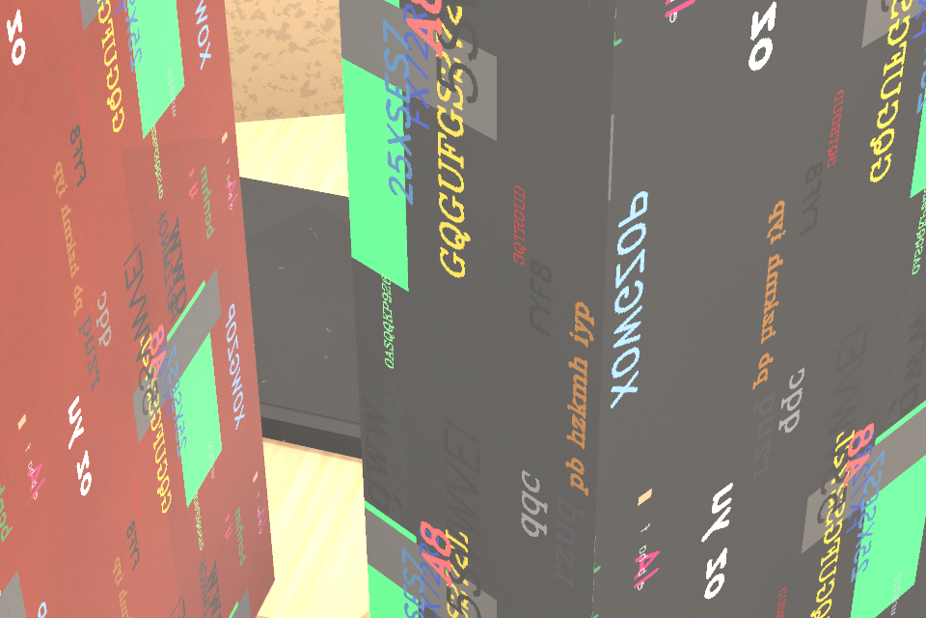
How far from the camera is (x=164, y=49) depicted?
0.285 meters

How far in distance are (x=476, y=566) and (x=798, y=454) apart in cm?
4.1

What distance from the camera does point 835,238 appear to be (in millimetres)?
238

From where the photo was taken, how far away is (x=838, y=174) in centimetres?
23.2

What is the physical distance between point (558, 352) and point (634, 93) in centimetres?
3.3

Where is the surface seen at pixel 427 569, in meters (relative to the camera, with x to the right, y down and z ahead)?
(-0.004, 0.031, 0.257)

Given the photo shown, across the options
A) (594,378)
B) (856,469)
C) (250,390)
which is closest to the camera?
(594,378)

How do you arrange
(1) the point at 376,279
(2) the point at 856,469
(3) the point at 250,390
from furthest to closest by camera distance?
1. (3) the point at 250,390
2. (2) the point at 856,469
3. (1) the point at 376,279

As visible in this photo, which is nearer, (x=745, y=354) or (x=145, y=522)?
(x=745, y=354)

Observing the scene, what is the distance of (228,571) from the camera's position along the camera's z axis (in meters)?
0.347

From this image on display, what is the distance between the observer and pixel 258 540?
1.179 feet

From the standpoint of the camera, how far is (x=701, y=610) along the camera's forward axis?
255 millimetres

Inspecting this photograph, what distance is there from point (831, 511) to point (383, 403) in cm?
6.1

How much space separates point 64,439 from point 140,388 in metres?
0.024

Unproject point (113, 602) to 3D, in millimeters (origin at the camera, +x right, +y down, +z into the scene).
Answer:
(-49, 41, 301)

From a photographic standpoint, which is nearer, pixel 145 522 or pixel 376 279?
pixel 376 279

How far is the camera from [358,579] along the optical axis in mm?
373

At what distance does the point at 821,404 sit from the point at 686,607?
29 millimetres

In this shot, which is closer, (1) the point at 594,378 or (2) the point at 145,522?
(1) the point at 594,378

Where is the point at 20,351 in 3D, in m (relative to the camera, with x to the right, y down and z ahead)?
(-0.053, 0.005, 0.258)

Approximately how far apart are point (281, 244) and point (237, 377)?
106mm

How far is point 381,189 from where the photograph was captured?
228 millimetres

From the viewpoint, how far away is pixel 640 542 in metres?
0.236
